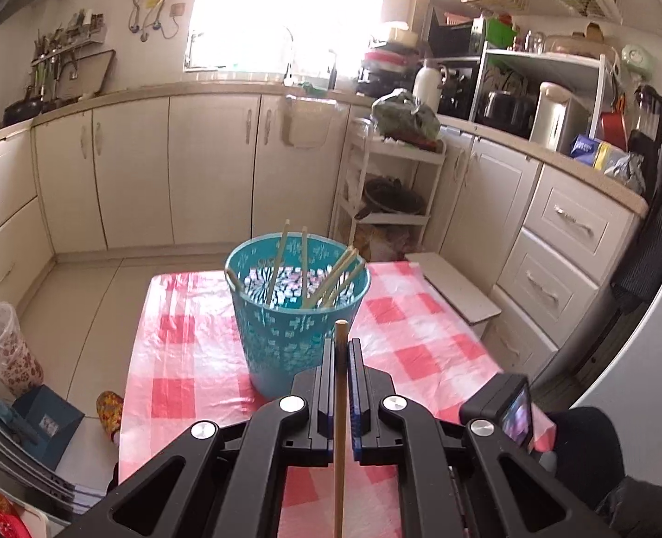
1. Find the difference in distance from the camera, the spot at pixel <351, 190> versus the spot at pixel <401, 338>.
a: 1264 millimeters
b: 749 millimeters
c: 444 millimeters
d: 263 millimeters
b
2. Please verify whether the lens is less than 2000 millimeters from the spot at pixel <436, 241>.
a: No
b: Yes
b
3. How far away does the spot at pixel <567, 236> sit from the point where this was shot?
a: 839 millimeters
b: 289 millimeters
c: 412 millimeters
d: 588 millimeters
d
